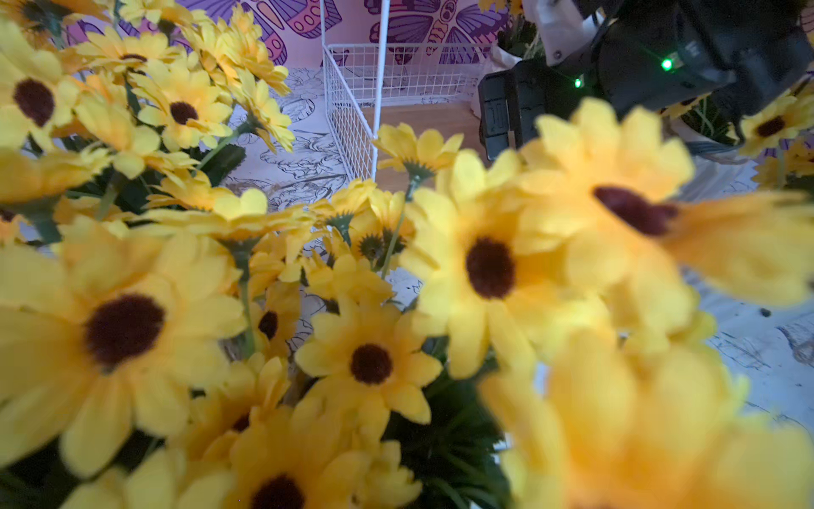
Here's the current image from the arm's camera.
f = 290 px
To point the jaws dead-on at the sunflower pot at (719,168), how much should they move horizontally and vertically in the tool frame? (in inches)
right by 13.6 in and up by 0.9 in
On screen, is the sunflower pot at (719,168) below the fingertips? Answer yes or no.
no
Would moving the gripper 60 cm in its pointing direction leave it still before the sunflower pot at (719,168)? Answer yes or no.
no
